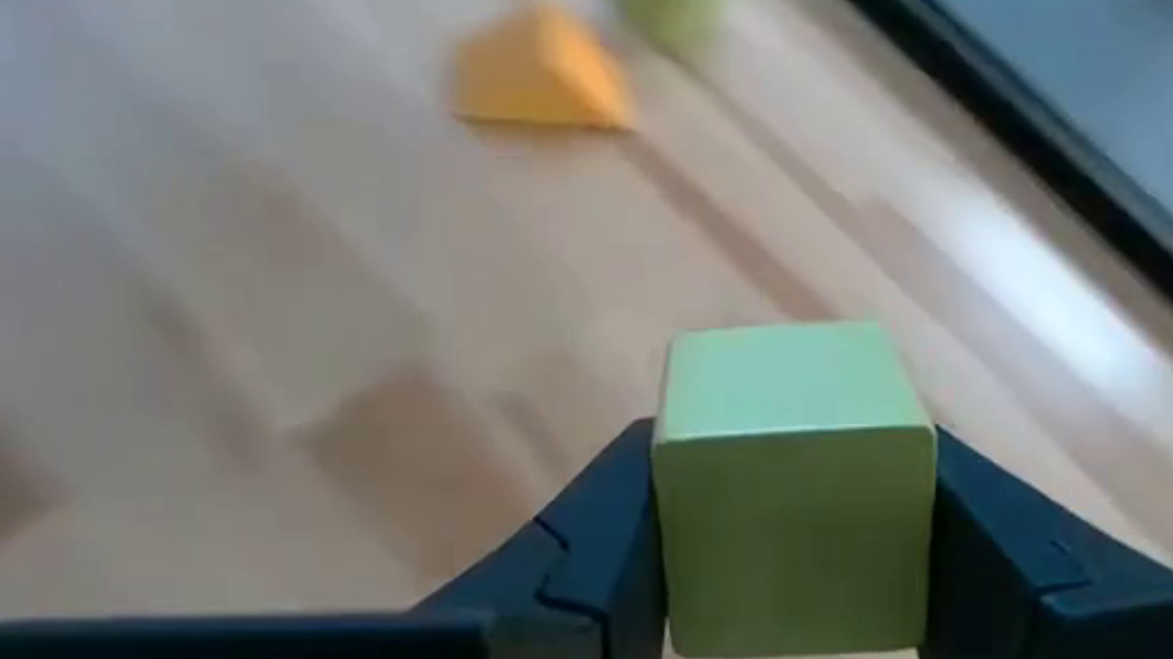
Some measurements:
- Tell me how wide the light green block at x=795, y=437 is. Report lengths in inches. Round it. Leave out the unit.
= 1
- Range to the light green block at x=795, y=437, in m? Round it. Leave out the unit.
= 0.08
